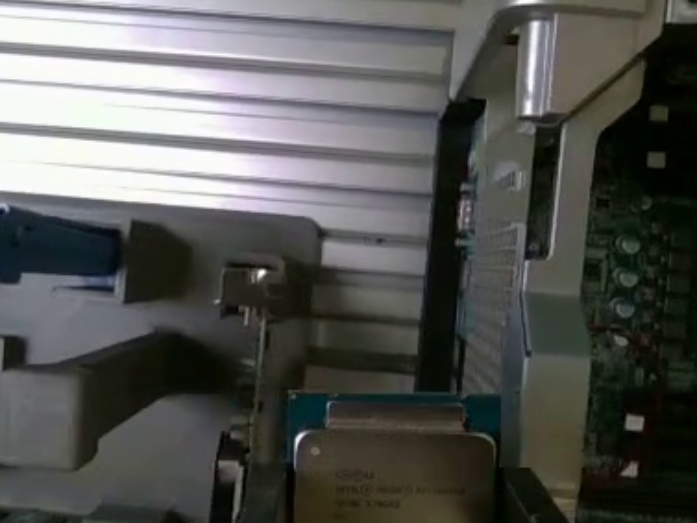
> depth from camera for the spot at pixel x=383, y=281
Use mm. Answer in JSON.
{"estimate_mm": 355}
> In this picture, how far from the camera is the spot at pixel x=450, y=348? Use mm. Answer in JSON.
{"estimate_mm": 337}
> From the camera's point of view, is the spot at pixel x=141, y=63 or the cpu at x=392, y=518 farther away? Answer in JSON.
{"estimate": "spot at pixel x=141, y=63"}
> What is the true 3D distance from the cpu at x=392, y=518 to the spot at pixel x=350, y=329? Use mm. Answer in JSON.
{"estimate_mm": 220}
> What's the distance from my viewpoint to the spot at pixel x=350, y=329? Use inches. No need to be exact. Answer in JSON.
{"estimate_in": 14}
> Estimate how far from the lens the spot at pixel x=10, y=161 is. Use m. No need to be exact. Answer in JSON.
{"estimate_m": 0.36}
